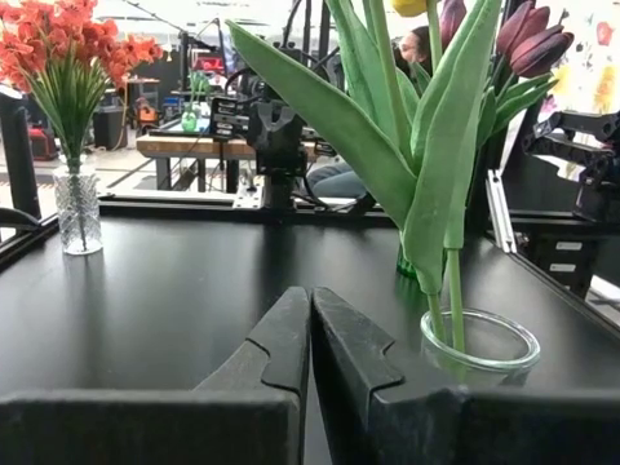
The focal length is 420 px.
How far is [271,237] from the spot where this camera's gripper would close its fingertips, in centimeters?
57.1

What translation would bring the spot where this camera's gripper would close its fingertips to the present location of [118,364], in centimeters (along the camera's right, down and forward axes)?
(-16.8, 9.6, 24.0)

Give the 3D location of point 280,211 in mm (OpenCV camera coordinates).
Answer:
(-54, -39, 763)

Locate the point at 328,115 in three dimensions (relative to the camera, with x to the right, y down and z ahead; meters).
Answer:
(0.006, -0.039, 0.142)

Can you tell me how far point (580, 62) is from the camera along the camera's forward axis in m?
2.88

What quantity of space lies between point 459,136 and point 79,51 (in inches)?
19.88

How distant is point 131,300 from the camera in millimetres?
458

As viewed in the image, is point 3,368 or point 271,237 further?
point 271,237

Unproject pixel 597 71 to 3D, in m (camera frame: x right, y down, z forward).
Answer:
(1.747, -0.983, 2.700)

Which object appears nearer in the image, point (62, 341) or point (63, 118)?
point (62, 341)

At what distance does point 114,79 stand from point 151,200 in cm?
31.4

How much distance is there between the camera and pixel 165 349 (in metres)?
0.38

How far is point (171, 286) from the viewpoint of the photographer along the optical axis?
49.5 cm

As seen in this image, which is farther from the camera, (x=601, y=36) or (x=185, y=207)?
(x=601, y=36)

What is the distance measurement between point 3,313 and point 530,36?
580 millimetres

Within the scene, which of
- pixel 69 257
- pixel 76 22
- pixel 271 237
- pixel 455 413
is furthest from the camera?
pixel 271 237

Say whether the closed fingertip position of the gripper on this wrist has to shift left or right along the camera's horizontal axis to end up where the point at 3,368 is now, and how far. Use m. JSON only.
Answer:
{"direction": "left", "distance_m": 0.262}

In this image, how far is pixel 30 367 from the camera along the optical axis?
0.34m

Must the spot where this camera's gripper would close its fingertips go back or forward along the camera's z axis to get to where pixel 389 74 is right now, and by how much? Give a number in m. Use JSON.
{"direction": "forward", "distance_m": 0.052}

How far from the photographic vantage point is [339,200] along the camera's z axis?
882 millimetres

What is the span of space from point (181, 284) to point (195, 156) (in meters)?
1.34

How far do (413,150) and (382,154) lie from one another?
0.036 feet

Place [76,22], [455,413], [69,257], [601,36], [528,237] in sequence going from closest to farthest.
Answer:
[455,413], [76,22], [69,257], [528,237], [601,36]

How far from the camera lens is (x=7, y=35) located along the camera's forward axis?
1.393 feet

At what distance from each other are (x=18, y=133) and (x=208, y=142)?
1352mm

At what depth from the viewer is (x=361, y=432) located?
6.4 cm

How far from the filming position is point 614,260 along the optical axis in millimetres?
2717
